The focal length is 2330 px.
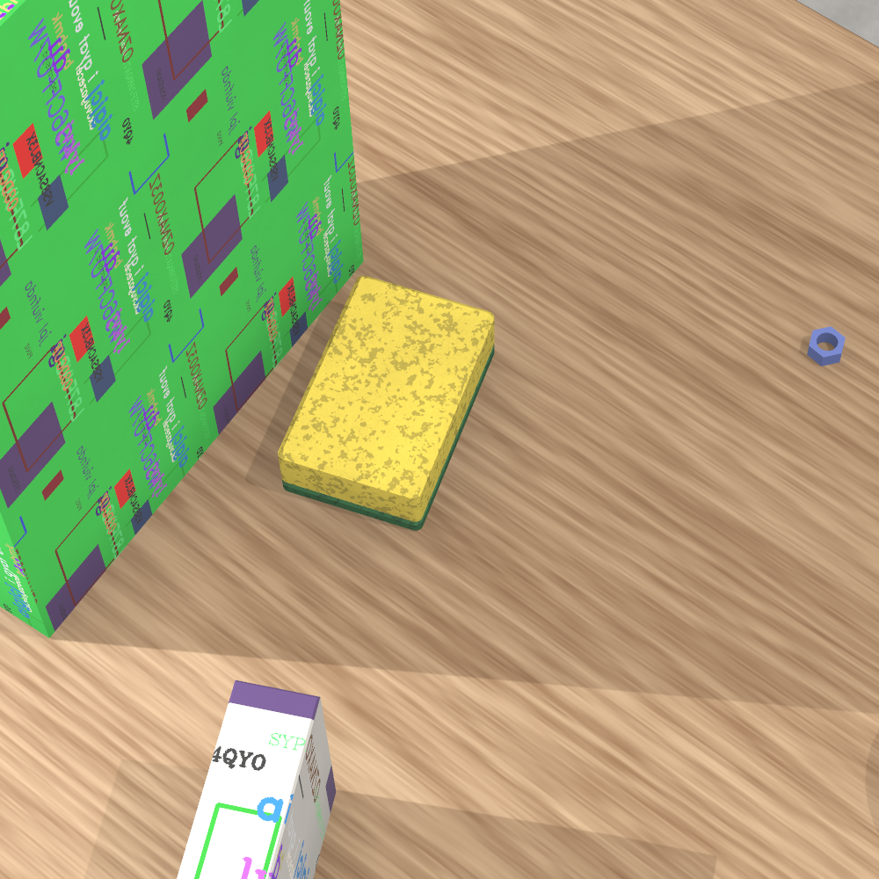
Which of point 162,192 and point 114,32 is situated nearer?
point 114,32

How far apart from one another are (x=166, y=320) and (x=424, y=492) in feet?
0.39

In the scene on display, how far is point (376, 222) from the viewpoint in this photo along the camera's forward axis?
0.94 meters

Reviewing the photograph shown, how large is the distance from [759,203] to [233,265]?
0.772 feet

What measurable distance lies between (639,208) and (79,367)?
27.6 centimetres

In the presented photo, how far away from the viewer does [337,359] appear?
34.60 inches

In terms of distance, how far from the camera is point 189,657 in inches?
33.40

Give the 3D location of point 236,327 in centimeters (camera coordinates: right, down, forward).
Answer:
(-7.5, -4.1, 85.9)

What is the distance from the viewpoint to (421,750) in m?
0.83

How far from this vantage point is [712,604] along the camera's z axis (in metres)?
0.85

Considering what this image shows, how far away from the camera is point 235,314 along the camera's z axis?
852 millimetres

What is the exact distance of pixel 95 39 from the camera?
67.4 centimetres

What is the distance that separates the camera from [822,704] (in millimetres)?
833

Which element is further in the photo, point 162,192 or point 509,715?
point 509,715

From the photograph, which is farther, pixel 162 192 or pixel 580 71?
pixel 580 71

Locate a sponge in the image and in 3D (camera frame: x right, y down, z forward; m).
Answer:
(388,403), at (-0.019, -0.014, 0.869)

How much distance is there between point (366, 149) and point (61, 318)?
0.832 ft

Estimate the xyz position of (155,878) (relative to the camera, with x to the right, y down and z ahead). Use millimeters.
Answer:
(-98, 152, 806)
